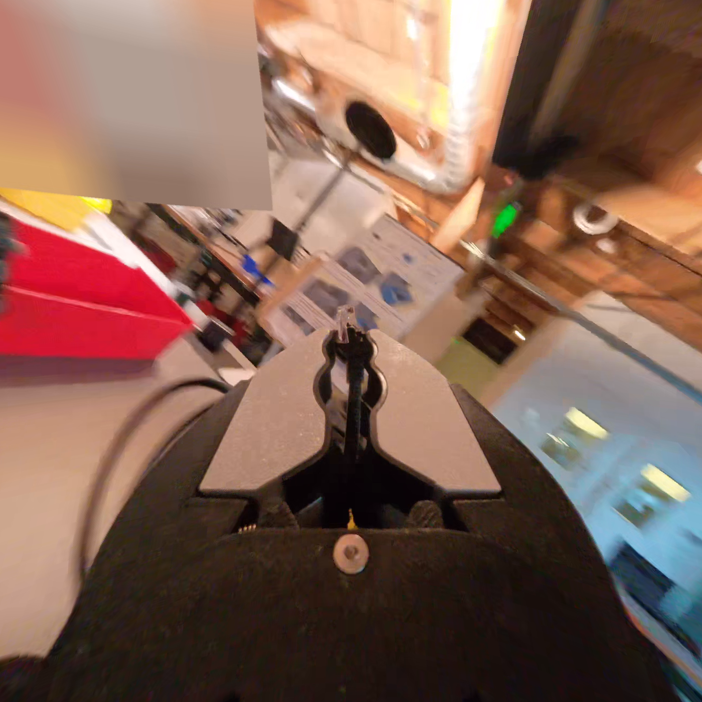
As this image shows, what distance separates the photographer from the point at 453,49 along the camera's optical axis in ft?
5.94

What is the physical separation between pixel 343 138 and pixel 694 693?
17.034 feet

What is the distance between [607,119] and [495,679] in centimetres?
358.0

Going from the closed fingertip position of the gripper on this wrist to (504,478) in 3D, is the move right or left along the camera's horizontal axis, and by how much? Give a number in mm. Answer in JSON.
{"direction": "right", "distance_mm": 35}

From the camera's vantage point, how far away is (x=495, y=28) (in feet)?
5.56

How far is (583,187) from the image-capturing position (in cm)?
263.2

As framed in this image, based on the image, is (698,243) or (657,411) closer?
(698,243)

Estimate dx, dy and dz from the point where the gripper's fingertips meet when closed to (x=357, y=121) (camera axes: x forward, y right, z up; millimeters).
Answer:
(1549, 37, 1313)

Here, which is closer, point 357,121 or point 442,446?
point 442,446

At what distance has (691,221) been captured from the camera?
2390 mm

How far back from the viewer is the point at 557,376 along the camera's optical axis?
13.915 ft

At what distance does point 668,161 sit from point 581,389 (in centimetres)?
284.0

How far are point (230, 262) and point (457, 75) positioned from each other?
2019mm

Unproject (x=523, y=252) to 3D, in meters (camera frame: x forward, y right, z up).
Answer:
(4.720, 2.769, 1.585)

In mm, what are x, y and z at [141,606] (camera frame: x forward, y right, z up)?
(44, -31, -38)

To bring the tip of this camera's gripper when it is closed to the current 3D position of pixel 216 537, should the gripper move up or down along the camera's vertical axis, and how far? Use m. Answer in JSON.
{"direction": "down", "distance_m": 0.043}

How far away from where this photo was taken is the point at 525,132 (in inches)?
84.60

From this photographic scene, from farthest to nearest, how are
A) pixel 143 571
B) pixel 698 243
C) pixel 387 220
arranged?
1. pixel 698 243
2. pixel 387 220
3. pixel 143 571

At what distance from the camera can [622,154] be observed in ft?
8.12

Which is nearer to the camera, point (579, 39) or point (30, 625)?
point (30, 625)

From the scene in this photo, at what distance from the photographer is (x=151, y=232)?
384.0 cm

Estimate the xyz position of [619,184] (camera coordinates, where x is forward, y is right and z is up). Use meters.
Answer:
(2.546, 2.324, 1.439)

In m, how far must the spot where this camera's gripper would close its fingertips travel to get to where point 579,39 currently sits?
2.81

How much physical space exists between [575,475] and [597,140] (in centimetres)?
398.2

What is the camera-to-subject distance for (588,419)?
4090 millimetres

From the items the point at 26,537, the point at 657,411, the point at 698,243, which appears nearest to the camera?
the point at 26,537

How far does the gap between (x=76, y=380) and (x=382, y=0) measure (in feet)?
13.60
